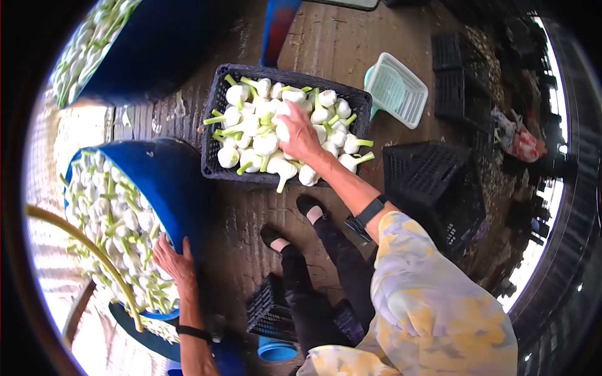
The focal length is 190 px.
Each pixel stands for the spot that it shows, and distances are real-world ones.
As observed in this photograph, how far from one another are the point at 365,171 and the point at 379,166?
0.303 feet

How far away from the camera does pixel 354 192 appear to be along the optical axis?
1.125 ft

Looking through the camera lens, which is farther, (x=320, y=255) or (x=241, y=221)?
(x=320, y=255)

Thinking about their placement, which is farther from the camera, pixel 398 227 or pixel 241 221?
pixel 241 221

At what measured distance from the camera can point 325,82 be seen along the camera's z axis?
1.496 feet

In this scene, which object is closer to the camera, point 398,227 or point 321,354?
point 321,354

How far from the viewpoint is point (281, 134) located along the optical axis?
394 millimetres

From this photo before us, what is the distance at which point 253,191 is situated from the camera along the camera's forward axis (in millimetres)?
810

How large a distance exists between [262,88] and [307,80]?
12.3 centimetres

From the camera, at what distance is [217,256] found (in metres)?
0.838

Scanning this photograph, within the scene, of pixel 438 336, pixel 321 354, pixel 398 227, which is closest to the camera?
pixel 438 336

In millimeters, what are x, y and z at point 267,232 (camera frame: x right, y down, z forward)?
(-238, 174, 850)

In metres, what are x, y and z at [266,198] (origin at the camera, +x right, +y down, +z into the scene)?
(-0.233, 0.020, 0.837)

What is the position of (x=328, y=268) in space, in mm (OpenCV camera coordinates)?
(52, 432, 1062)

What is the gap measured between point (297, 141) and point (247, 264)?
0.780 metres

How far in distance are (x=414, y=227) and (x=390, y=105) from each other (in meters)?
0.709

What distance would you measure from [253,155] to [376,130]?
66.9cm

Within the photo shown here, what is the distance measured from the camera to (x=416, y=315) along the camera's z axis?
11.8 cm

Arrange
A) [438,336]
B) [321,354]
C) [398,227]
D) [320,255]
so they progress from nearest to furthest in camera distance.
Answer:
[438,336], [321,354], [398,227], [320,255]

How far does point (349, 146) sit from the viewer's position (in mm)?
525

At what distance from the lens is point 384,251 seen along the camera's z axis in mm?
269

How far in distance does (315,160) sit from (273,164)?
161mm

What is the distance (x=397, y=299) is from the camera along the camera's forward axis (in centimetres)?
13.8
